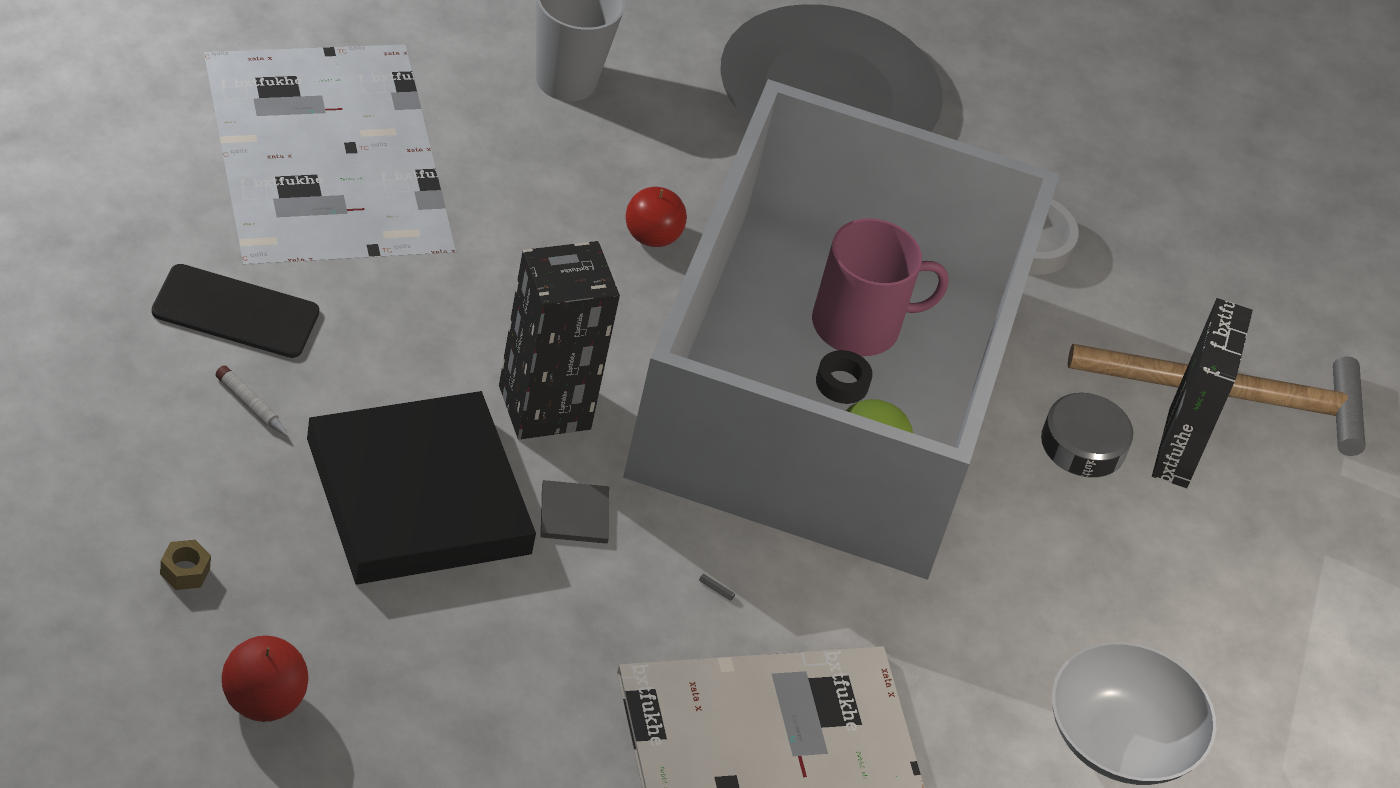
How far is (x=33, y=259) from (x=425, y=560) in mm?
513

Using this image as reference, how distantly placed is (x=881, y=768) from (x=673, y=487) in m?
0.350

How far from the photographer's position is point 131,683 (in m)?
2.674

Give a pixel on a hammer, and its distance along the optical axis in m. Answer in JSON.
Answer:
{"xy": [1248, 388], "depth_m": 3.094}

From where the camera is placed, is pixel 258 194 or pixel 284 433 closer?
pixel 284 433

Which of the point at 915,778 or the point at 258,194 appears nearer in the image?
the point at 915,778

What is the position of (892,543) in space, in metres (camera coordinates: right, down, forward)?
(0.178, 0.138, 2.872)

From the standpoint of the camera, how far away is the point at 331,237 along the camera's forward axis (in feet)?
10.015

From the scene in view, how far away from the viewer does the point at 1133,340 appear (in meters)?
3.141

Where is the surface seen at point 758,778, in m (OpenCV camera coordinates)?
(0.051, 0.334, 2.700)

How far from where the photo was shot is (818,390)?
3.022 meters

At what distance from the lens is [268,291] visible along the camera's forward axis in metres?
2.982

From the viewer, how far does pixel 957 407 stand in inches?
119.60

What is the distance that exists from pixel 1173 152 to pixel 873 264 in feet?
1.439

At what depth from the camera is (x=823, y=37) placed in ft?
11.002

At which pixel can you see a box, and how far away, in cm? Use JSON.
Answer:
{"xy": [420, 487], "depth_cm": 282.4}

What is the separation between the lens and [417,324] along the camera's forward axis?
2997 millimetres

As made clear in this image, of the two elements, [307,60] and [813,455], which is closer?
[813,455]

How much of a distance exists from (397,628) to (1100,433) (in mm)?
719
